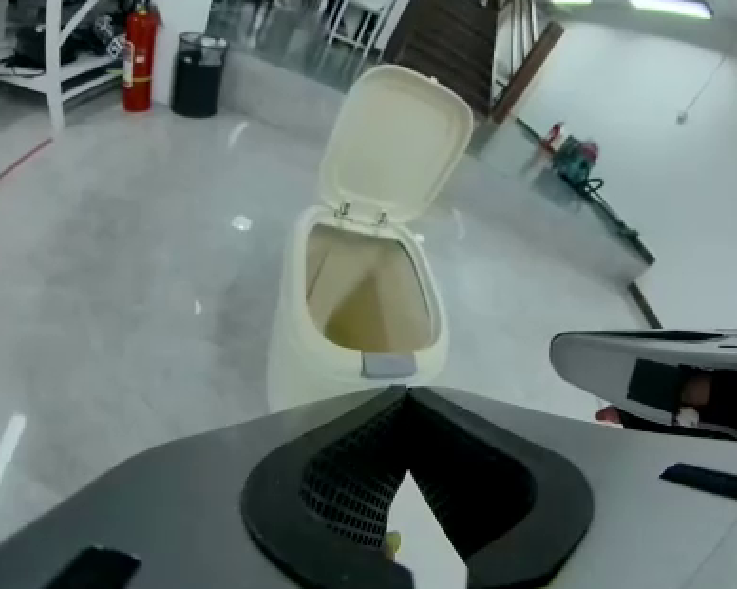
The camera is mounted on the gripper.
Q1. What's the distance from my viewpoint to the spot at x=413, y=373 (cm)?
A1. 31.9

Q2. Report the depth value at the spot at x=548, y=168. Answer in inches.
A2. 87.3

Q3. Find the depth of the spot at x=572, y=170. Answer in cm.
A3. 223.0

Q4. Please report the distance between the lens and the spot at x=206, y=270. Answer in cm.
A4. 70.7

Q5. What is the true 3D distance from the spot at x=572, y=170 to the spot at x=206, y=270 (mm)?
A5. 3078

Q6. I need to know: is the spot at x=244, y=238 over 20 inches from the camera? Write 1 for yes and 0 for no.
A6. 1

